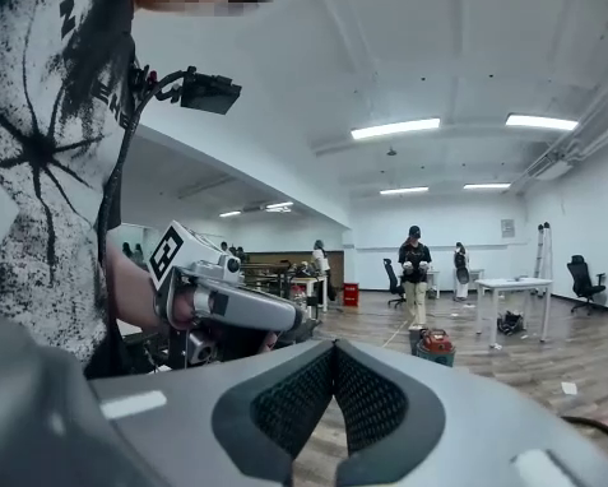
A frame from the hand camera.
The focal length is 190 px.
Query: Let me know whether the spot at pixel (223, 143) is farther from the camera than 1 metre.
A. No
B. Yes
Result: B. Yes
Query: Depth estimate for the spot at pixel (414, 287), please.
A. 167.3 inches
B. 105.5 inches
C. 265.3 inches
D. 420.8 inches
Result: B. 105.5 inches
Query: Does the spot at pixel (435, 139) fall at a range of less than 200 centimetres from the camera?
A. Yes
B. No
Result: B. No
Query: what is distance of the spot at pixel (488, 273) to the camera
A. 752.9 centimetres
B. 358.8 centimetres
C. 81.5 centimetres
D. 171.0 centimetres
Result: B. 358.8 centimetres
